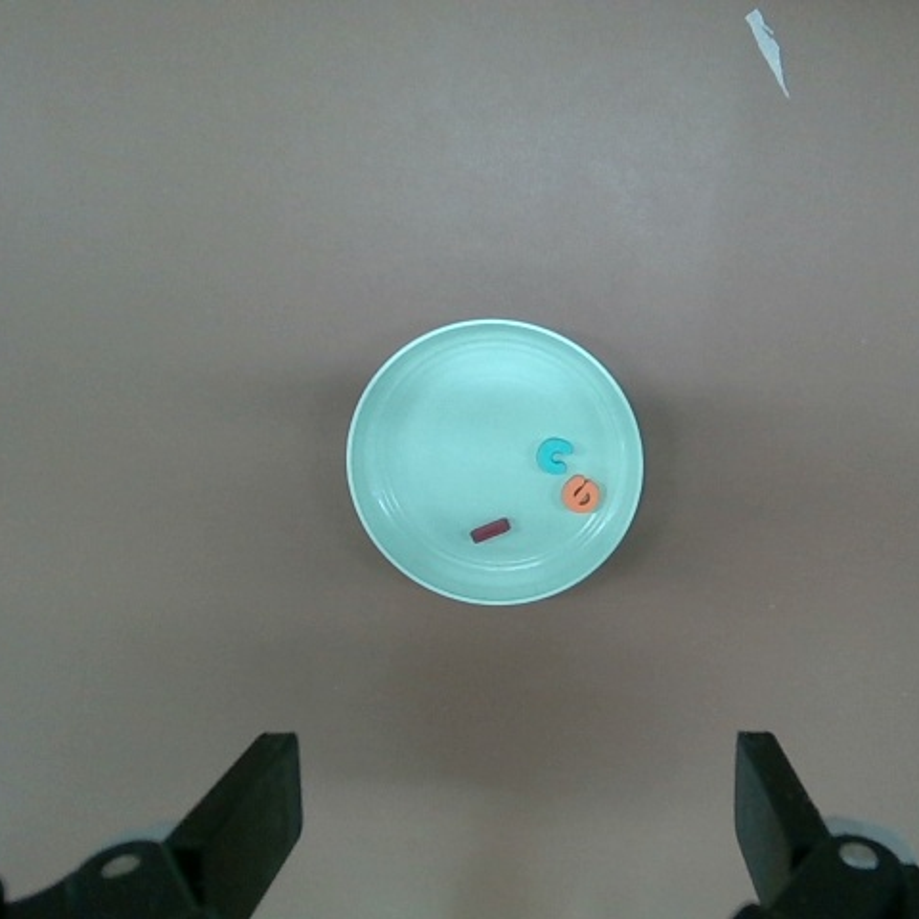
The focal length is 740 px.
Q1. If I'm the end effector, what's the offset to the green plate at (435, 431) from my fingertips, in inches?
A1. 3.2 to the left, 2.2 up, 13.9 forward

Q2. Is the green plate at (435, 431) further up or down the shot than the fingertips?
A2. up

